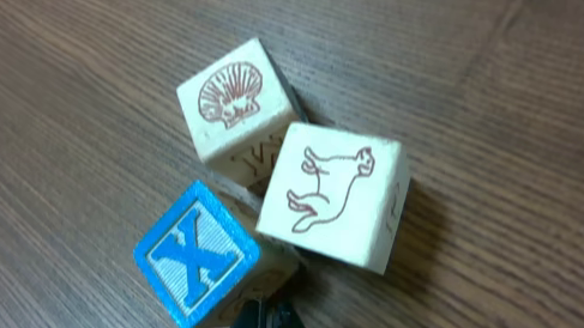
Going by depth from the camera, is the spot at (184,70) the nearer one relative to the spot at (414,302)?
No.

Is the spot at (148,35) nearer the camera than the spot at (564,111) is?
No.

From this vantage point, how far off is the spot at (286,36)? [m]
0.150 m.

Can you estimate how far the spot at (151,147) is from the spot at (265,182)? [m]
0.055 m.

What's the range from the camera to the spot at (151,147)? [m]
0.155 m.

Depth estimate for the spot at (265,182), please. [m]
0.133 m.

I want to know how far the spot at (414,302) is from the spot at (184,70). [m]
0.123 m.

